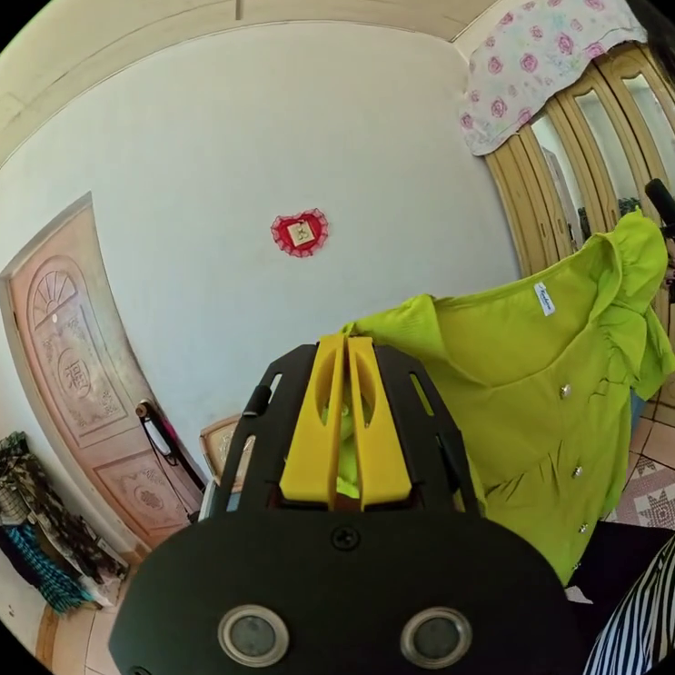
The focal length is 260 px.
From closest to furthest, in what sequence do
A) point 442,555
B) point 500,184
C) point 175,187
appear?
point 442,555 < point 175,187 < point 500,184

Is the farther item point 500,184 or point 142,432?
point 500,184

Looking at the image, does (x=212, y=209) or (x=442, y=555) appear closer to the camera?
(x=442, y=555)

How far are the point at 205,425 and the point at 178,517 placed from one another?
80.4cm

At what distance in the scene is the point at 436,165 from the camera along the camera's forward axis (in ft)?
5.047

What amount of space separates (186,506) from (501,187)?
3293 millimetres

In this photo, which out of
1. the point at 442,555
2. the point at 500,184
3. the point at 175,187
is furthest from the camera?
the point at 500,184

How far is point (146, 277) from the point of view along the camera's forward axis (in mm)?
1148

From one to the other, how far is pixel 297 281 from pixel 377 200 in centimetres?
71.6

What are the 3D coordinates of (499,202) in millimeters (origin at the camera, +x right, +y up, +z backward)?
(1344, 1150, -1713)

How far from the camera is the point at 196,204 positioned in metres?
1.178

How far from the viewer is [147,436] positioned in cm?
119.2

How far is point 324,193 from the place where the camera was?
1354 mm

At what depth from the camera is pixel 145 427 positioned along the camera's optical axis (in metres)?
1.158

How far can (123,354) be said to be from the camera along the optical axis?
45.27 inches

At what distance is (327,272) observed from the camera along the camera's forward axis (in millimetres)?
1405

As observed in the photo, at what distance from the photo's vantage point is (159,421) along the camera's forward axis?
120.2 centimetres

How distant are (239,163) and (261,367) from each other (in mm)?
1167

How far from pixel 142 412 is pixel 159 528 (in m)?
0.968

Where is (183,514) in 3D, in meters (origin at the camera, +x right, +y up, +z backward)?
(-1.055, -1.183, -1.292)

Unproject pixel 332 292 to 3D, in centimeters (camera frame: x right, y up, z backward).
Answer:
(-2.6, 25.0, -142.3)

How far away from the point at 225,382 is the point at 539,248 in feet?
7.691

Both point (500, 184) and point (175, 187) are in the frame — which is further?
point (500, 184)
